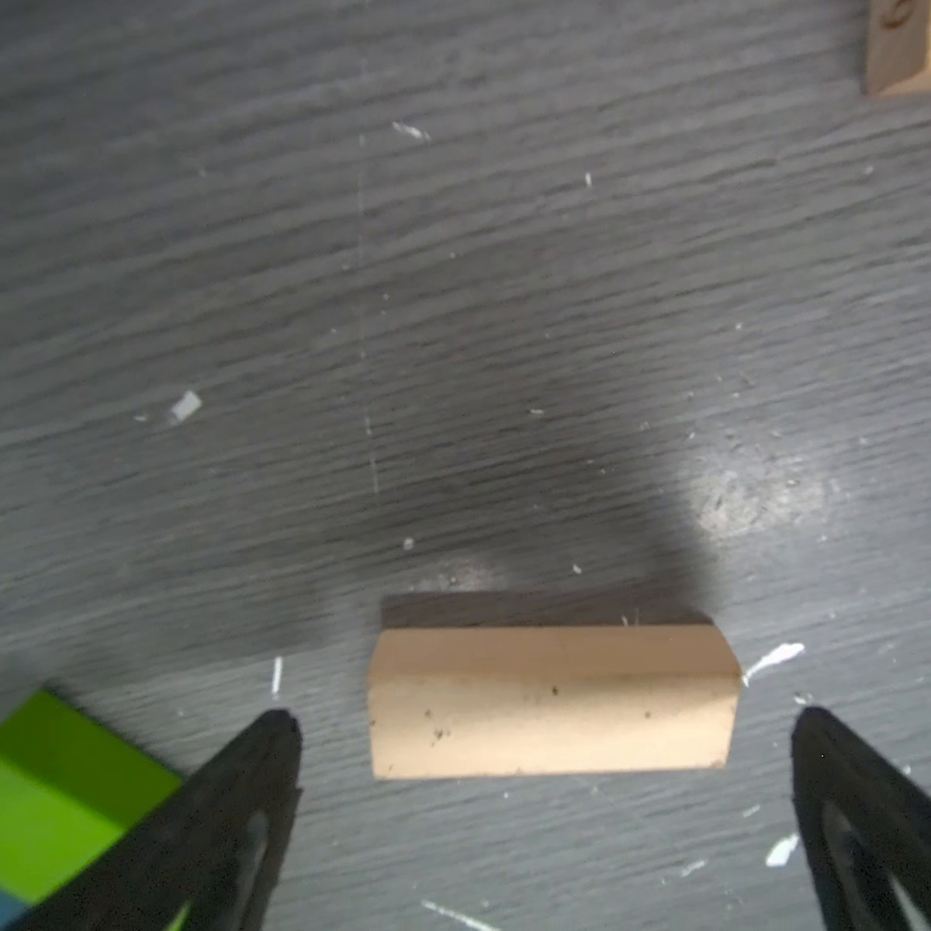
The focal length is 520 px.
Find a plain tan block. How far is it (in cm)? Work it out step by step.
Pixel: (482, 700)
Edge pixels: (368, 704), (738, 697)
Apparent span = √((738 − 368)² + (704 − 697)²) = 370 px
Real span ≈ 7.3 cm
Depth = focal length × real span / apparent span = 520 × 7.3 / 370 = 10.3 cm
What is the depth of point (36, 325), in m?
0.090
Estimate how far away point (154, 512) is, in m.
0.101
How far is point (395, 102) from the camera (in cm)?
8.4
